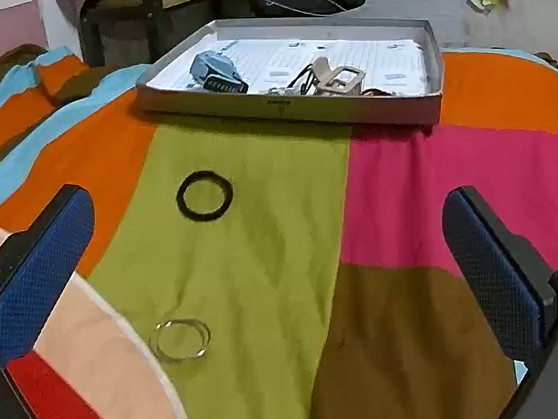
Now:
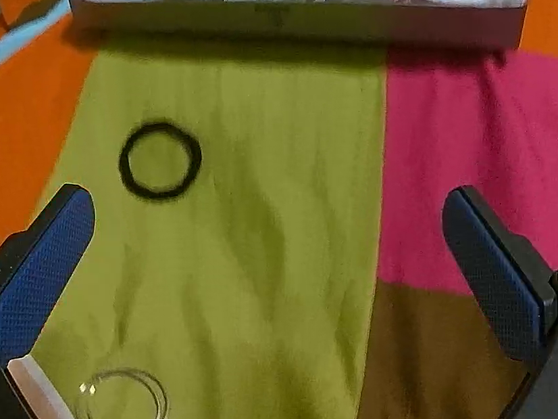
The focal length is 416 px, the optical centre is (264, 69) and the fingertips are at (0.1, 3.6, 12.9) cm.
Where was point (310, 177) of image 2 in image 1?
[301, 204]
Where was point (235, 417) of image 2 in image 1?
[253, 341]
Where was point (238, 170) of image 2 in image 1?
[256, 201]
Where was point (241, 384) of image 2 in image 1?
[257, 323]
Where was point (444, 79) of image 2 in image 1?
[387, 144]
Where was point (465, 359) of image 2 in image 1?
[391, 303]
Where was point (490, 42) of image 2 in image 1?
[418, 120]
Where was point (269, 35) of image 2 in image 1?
[276, 118]
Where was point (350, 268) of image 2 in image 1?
[324, 256]
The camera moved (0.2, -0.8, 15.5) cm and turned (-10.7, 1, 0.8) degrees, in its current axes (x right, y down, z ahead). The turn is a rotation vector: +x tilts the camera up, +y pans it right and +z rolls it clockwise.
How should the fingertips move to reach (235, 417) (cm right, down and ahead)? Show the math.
Match in image 1: (253, 341)
Lens distortion: too large to triangulate
Depth ≈ 14.0 cm
Right of the camera ≈ -1.4 cm
Down from the camera ≈ 15.9 cm
Offset = (right, down, depth) - fingertips = (-1.4, 15.9, 14.0) - (0.1, 3.6, 12.9) = (-1.5, 12.3, 1.1) cm
Between the fingers? no
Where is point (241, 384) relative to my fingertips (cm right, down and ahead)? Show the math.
Match in image 1: (257, 323)
Lens distortion: too large to triangulate
Depth ≈ 15.4 cm
Right of the camera ≈ -1.1 cm
Down from the camera ≈ 14.8 cm
Offset = (right, down, depth) - fingertips = (-1.1, 14.8, 15.4) - (0.1, 3.6, 12.9) = (-1.2, 11.2, 2.5) cm
Between the fingers? no
